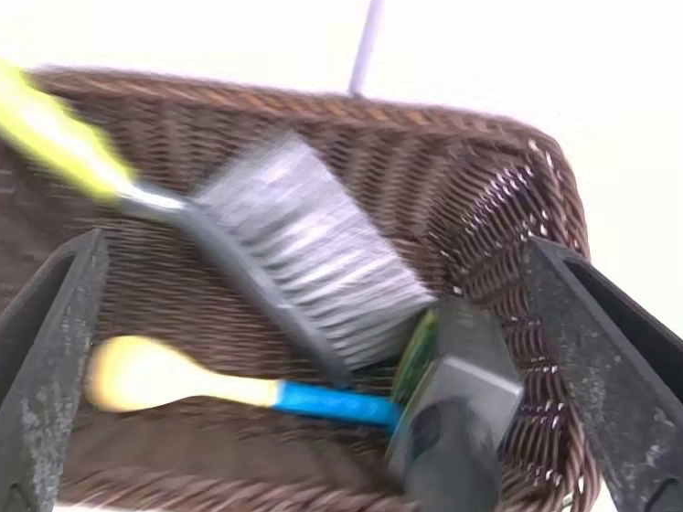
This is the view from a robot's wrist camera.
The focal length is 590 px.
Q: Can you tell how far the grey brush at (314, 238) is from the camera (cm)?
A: 30 cm
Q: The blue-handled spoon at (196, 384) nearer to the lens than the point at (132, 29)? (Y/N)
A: N
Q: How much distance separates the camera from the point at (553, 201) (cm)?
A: 30 cm
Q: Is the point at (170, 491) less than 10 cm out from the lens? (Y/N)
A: N
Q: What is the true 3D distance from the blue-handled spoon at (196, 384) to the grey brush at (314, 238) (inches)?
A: 4 in
